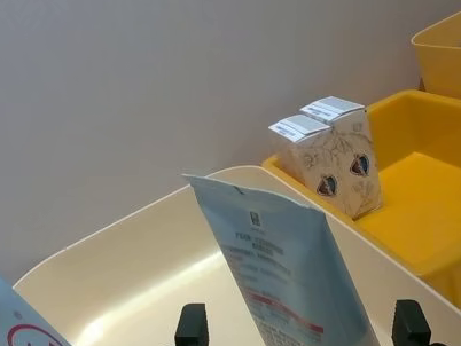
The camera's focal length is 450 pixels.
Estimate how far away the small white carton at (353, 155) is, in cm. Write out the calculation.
Actual span ≈ 11.0 cm
Endpoints: (328, 98), (377, 208)
Span in the image = sqrt((377 - 328)^2 + (208 - 98)^2) = 120 px
Distance = focal length * actual span / span in the image = 450 * 11.0 / 120 = 41.2 cm
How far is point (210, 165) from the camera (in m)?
0.431
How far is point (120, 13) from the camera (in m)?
0.351
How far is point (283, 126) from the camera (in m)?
0.399
